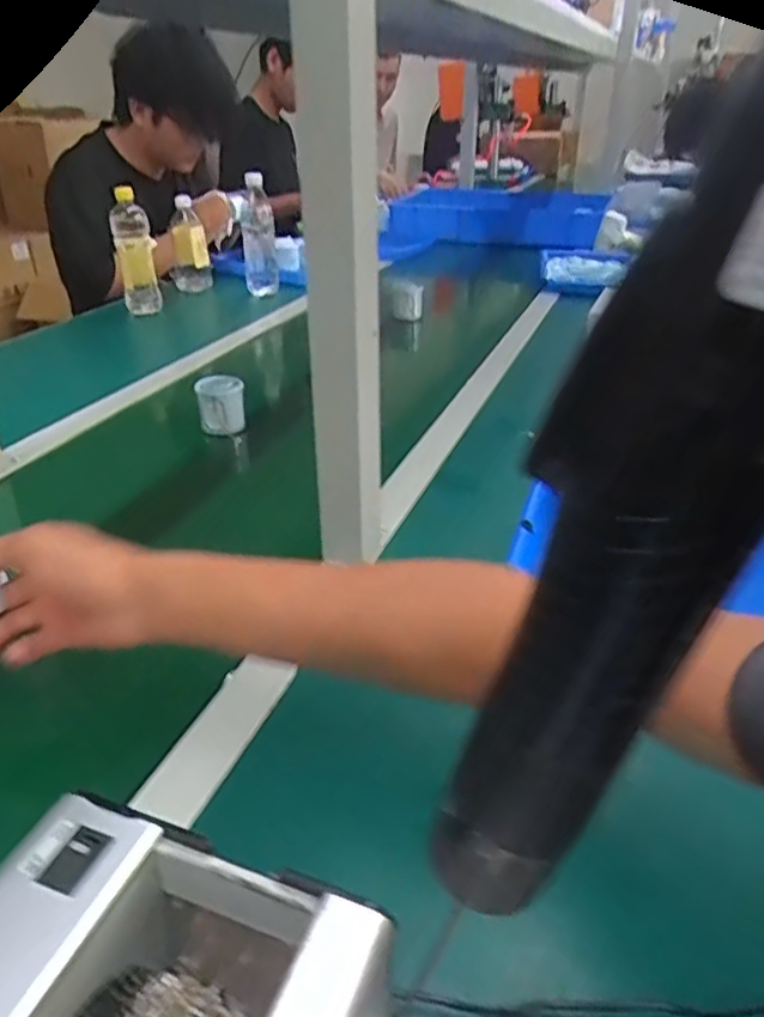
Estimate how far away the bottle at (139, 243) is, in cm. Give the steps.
Endpoints: (124, 185), (146, 316)
Actual size ≈ 24.8 cm
Size in the image = sqrt((146 - 124)^2 + (316 - 185)^2) = 133 px
Focal length ≈ 720 px
Distance = focal length * actual size / size in the image = 720 * 24.8 / 133 = 134.3 cm
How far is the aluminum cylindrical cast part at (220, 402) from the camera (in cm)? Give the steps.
Endpoints: (219, 374), (219, 437)
Actual size ≈ 7.7 cm
Size in the image = 437 - 374 = 63 px
Distance = focal length * actual size / size in the image = 720 * 7.7 / 63 = 88.0 cm
